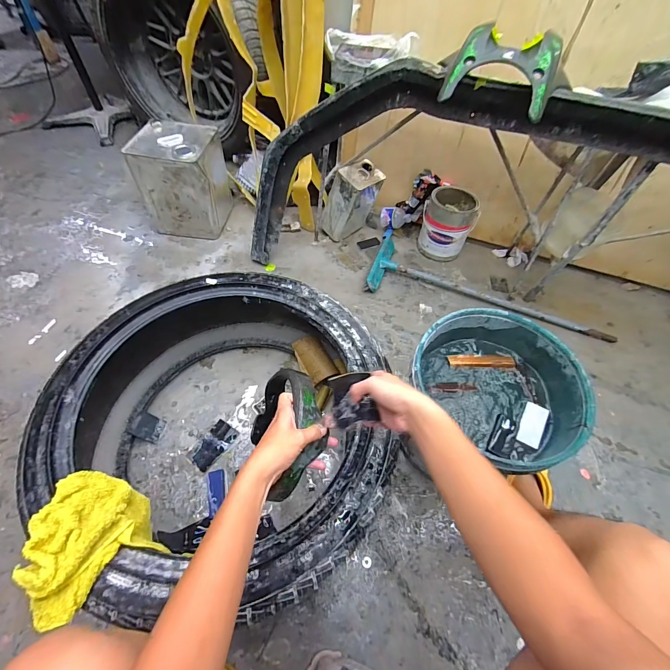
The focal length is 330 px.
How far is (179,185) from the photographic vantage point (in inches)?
42.93

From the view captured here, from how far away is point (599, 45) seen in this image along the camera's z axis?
85.7cm

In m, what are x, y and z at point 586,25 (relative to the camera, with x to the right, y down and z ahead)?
(0.633, -0.779, 0.838)

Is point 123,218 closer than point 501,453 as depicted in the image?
No

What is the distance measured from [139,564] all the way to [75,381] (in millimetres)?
353

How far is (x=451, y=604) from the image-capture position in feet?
2.187

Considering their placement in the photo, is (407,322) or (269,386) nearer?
(269,386)

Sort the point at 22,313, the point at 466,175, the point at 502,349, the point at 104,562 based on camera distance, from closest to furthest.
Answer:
the point at 104,562 → the point at 502,349 → the point at 22,313 → the point at 466,175

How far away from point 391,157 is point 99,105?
1.577 m

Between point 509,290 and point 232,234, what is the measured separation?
1.035 meters

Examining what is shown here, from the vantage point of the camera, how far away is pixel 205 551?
319mm

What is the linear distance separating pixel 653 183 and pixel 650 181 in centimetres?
1.7

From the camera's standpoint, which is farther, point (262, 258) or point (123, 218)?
point (123, 218)

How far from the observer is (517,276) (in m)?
1.206

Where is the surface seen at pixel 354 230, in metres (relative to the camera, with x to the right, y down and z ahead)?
(0.076, -0.410, 1.303)

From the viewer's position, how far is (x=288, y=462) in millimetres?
422

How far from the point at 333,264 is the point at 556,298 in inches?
33.14

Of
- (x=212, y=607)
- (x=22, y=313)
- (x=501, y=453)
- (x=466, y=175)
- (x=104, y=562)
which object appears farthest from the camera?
(x=466, y=175)

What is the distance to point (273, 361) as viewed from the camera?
0.954 meters

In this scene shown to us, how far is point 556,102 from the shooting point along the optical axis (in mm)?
700

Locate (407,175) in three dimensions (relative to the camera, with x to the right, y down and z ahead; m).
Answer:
(0.264, -0.581, 1.213)

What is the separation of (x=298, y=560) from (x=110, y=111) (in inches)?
86.96

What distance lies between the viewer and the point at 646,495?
2.642 ft
